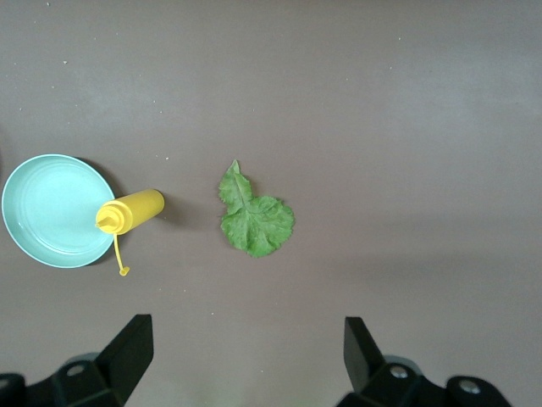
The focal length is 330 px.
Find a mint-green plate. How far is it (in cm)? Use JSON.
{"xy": [53, 197], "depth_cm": 56.8}
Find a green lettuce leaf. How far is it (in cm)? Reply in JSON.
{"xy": [257, 225], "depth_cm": 56.9}
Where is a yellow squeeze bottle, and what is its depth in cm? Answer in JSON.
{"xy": [119, 215], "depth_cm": 42.4}
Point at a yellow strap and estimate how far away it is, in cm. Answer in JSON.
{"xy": [123, 271], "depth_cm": 47.4}
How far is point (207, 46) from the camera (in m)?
0.527
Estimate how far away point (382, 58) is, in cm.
52.7
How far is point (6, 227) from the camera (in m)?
0.587
